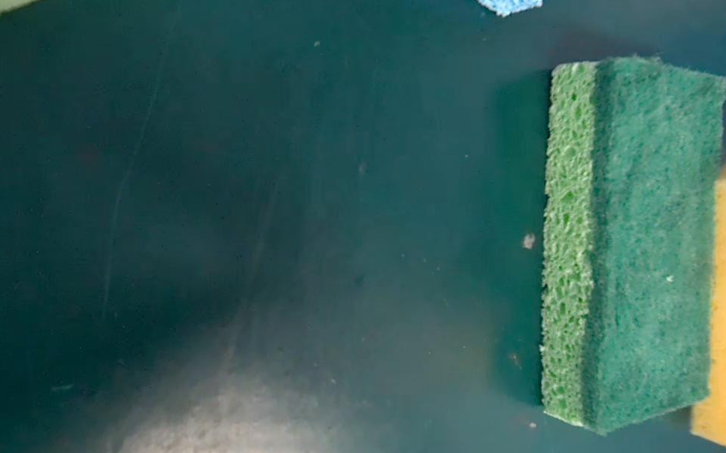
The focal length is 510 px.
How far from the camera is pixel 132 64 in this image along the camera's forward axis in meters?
0.101

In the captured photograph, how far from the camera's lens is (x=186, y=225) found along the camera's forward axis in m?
0.112

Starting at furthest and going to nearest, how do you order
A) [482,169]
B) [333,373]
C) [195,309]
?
[482,169] → [333,373] → [195,309]

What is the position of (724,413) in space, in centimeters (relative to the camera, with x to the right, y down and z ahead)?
(13.7, 6.7, 23.1)

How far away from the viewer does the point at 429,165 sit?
15.5 centimetres

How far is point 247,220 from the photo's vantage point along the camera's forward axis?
121 millimetres

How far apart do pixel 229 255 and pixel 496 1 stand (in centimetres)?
10.5

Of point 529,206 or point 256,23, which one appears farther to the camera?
point 529,206

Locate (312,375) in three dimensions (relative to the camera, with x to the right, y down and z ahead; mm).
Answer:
(-15, 37, 137)

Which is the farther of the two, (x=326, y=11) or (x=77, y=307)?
(x=326, y=11)

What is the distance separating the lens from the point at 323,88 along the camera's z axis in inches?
5.13

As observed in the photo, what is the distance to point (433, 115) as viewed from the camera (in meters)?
0.154

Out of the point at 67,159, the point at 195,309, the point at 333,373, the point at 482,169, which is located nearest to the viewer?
the point at 67,159

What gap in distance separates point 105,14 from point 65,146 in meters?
0.027

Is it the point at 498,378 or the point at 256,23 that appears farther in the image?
the point at 498,378

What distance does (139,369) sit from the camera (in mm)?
109

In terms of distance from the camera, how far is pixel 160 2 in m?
0.103

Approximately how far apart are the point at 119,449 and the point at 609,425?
6.09 inches

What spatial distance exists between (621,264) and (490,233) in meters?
0.042

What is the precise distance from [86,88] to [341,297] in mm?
81

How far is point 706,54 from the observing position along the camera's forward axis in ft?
0.784

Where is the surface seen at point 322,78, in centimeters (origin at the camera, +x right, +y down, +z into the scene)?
(-1.1, -3.6, 13.0)

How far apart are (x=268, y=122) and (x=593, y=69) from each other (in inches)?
4.12
